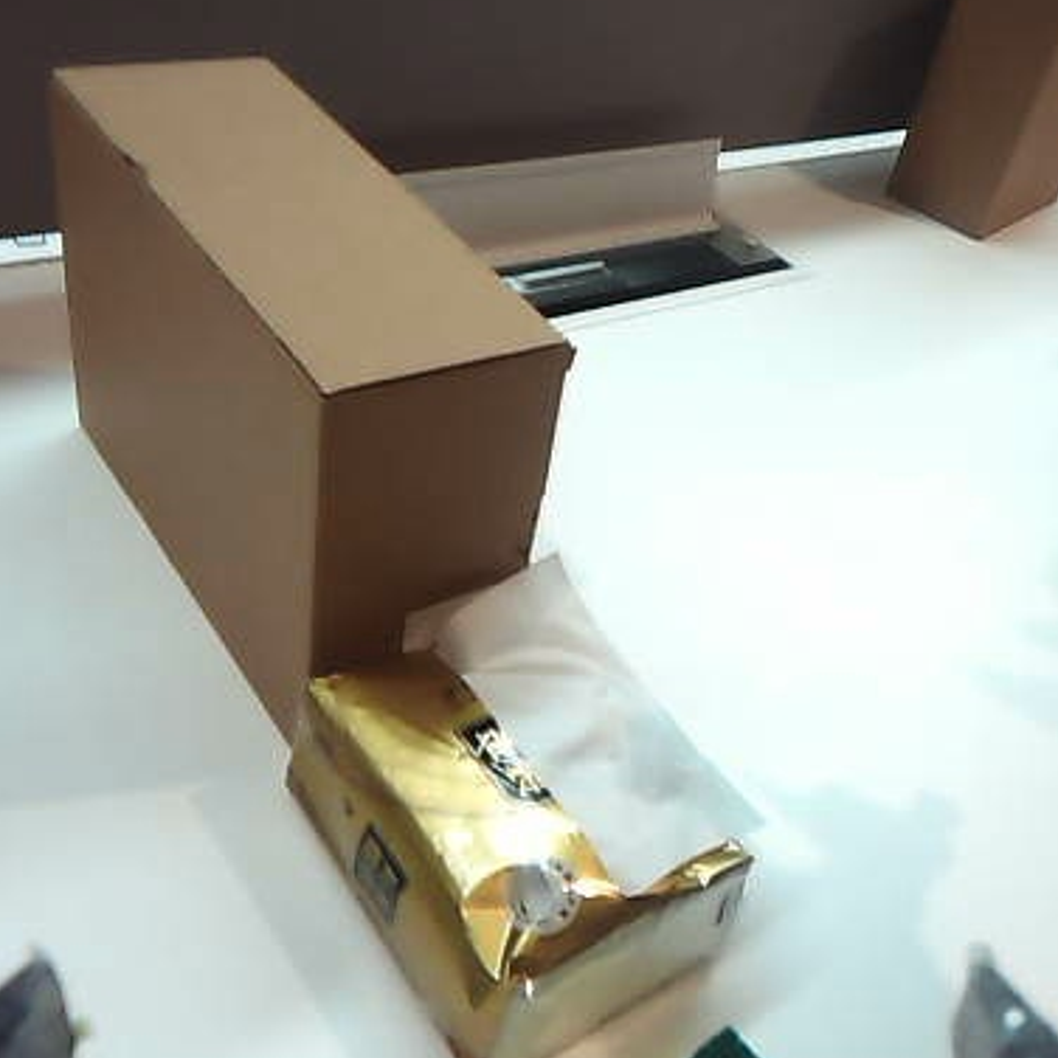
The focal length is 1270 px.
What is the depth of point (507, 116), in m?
0.842
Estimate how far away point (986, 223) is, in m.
1.037
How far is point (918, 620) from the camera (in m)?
0.629
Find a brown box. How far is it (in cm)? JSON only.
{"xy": [316, 395], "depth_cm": 37.7}
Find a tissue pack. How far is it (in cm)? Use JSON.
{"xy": [510, 929], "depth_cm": 37.7}
